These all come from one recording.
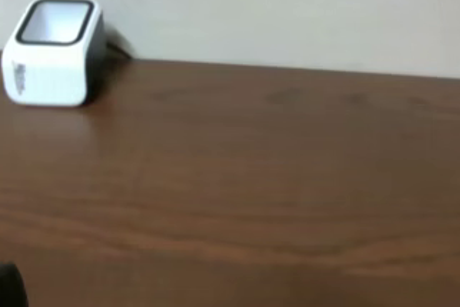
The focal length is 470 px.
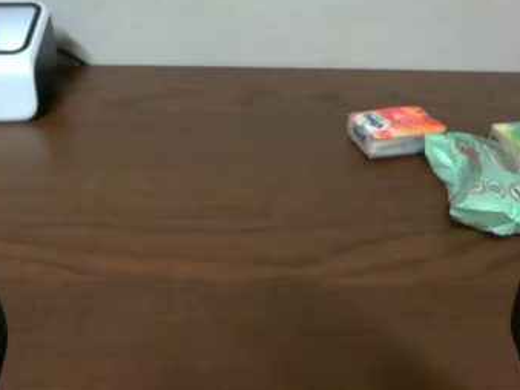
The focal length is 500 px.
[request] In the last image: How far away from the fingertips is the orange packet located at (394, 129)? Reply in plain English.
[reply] The fingertips are 37.5 centimeters from the orange packet located at (394, 129).
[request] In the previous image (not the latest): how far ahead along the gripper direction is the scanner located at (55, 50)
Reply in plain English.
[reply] 39.3 centimeters more.
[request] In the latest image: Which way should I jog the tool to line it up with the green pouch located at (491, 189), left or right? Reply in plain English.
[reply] right
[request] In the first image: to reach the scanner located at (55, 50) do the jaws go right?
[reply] No
